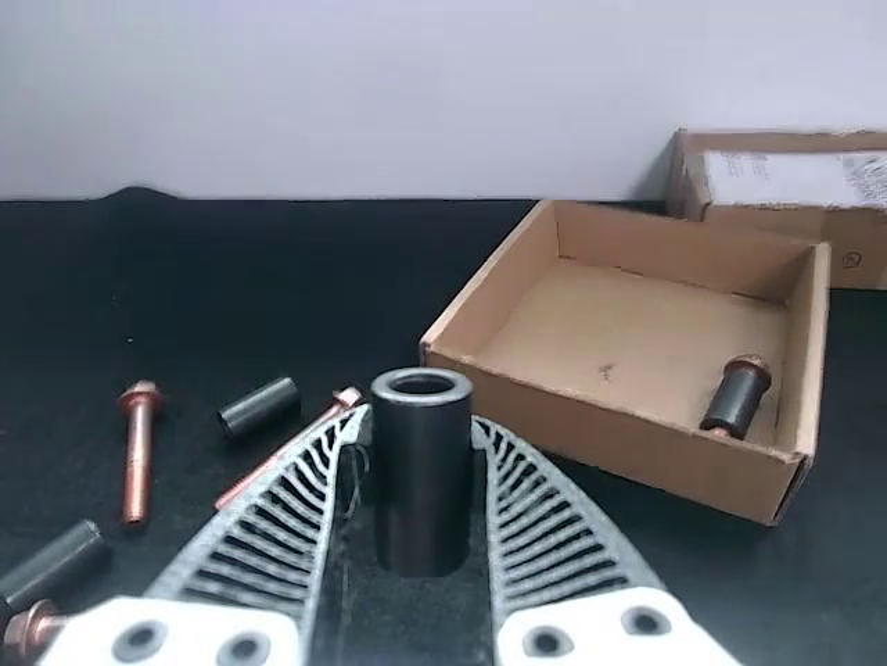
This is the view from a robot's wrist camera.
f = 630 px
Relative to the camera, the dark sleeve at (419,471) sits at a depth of 12 cm.
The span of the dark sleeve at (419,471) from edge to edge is 2 cm.
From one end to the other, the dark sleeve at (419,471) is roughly 4 cm.
